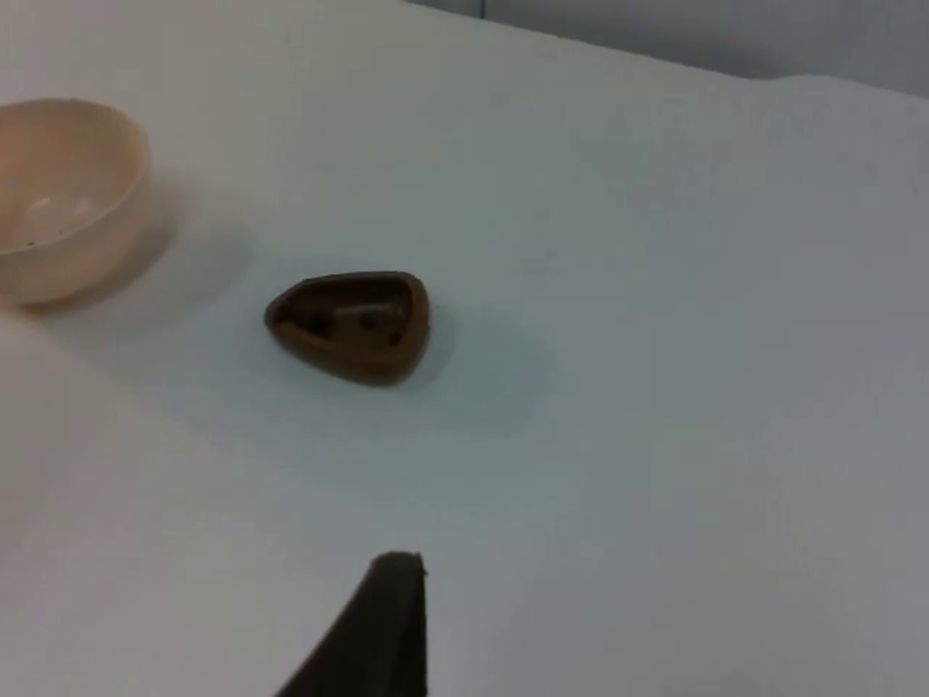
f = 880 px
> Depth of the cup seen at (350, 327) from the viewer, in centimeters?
52 centimeters.
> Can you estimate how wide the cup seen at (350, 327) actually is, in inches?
4 inches.
